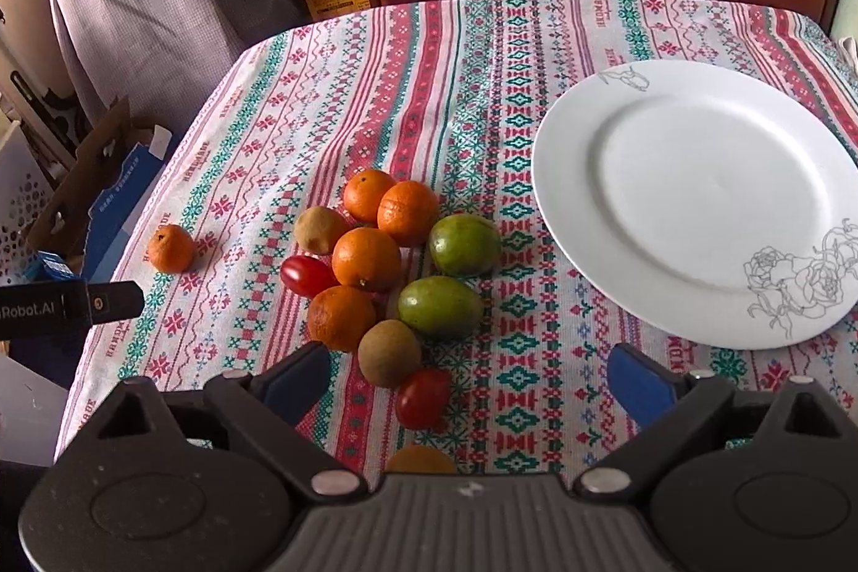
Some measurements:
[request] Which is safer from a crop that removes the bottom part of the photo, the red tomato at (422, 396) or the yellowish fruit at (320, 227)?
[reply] The yellowish fruit.
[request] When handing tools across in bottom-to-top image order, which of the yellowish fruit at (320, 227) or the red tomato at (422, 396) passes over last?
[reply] The yellowish fruit.
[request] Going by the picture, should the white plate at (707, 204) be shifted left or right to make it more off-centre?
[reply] Right.
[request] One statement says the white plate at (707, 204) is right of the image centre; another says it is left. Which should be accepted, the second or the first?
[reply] The first.
